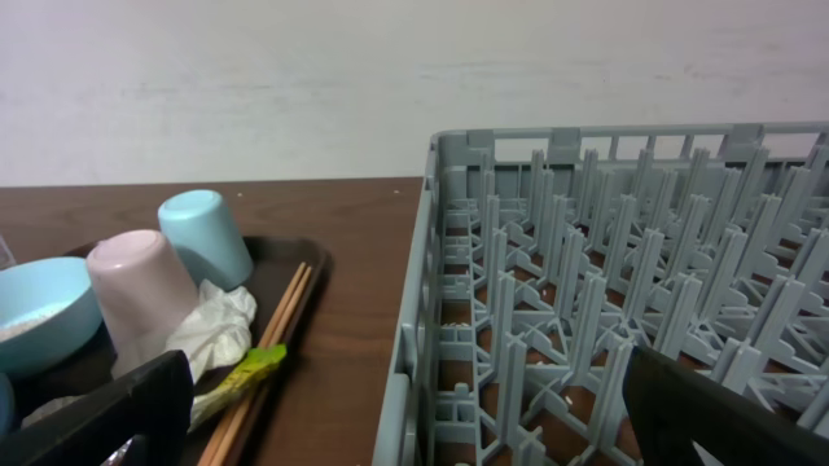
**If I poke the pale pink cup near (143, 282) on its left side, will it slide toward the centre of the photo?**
yes

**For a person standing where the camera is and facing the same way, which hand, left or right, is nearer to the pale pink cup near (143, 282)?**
left

